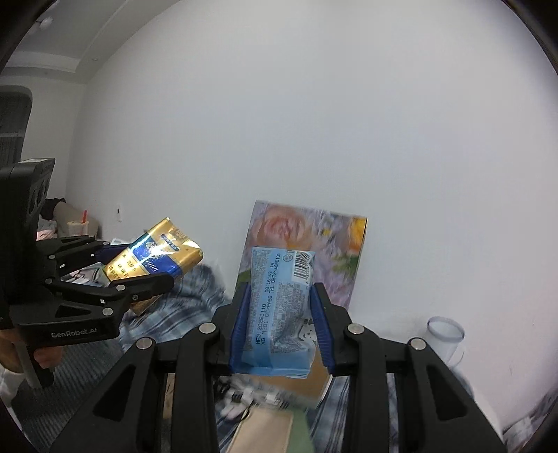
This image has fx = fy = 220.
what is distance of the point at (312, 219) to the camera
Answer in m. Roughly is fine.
0.51 m
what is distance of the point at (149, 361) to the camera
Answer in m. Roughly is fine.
0.05 m
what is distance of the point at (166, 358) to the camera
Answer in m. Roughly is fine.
0.06 m
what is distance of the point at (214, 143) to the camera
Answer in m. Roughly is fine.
0.64 m
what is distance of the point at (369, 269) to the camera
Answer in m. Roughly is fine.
0.49 m
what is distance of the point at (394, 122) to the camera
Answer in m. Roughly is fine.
0.43 m
